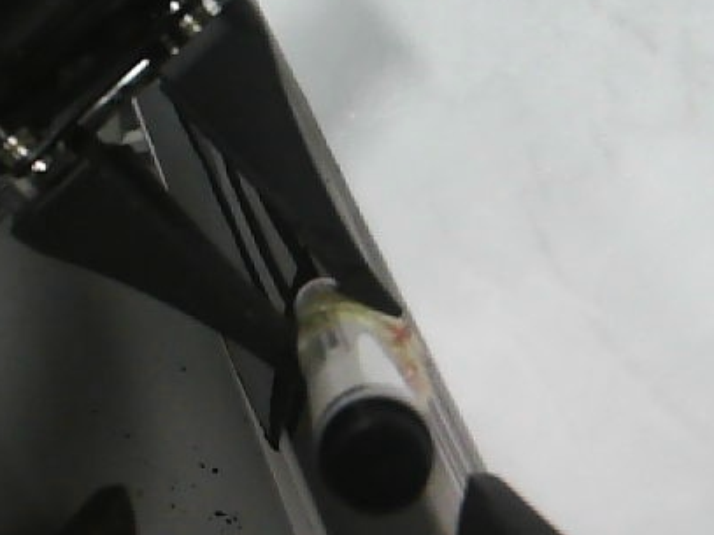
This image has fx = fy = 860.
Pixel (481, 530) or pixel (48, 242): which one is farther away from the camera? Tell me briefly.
Pixel (48, 242).

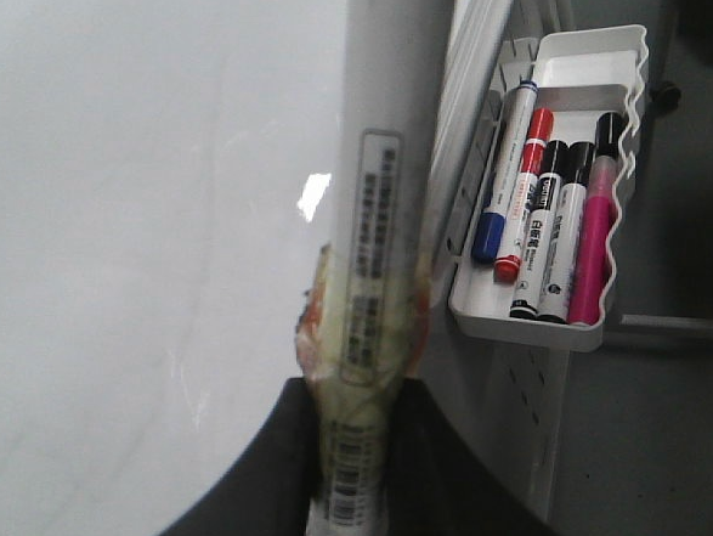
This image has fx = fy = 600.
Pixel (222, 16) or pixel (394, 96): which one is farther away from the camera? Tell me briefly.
Pixel (222, 16).

